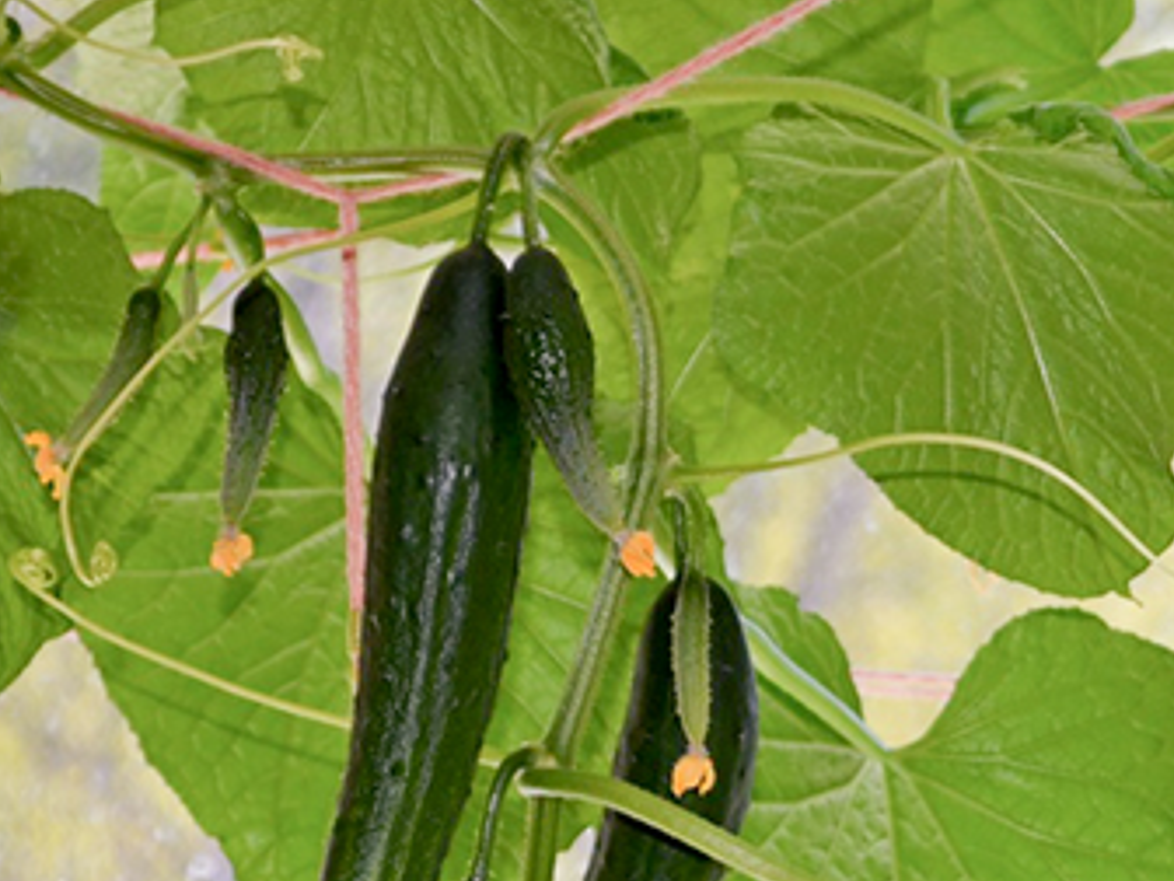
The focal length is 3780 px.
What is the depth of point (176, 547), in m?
1.046
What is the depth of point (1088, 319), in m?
0.926
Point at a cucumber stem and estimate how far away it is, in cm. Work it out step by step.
Location: (494, 183)
Edge pixels: (476, 242), (515, 131)
Apparent size = √((515 - 476)² + (242 - 131)²) = 118 px
Real size ≈ 2.4 cm
Distance from the camera = focal length × real size / apparent size = 3780 × 2.4 / 118 = 76.9 cm
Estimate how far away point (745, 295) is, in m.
0.929
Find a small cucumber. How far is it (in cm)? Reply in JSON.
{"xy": [428, 613], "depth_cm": 73.4}
